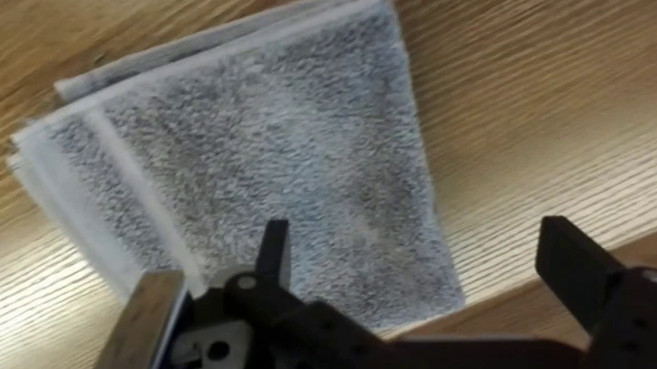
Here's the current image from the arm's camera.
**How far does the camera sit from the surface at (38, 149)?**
198 millimetres

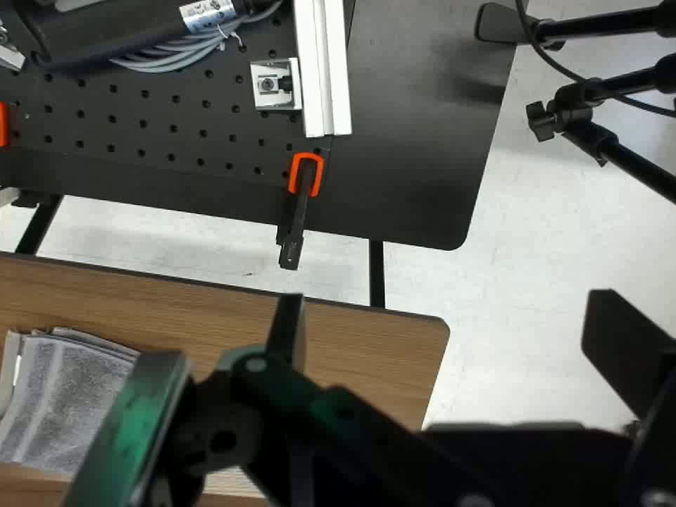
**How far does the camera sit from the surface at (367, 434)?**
85 millimetres

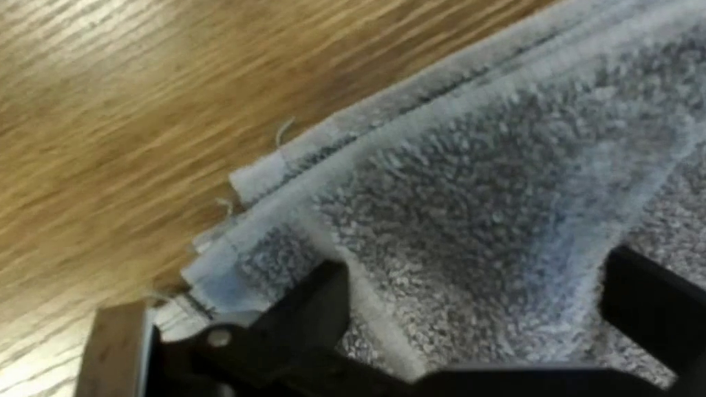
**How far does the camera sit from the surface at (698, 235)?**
145 millimetres

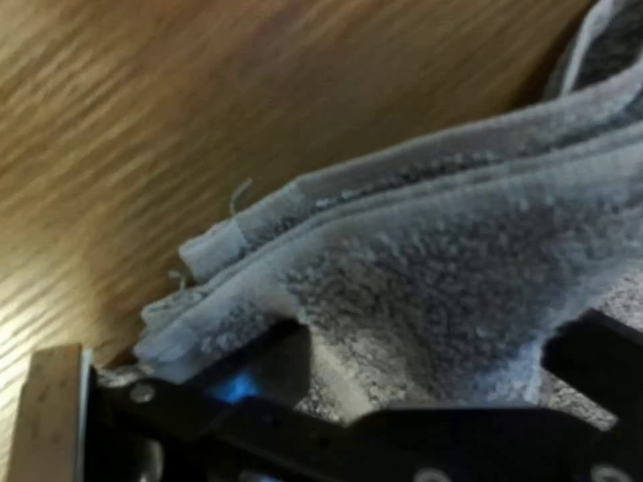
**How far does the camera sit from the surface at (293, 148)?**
119 millimetres

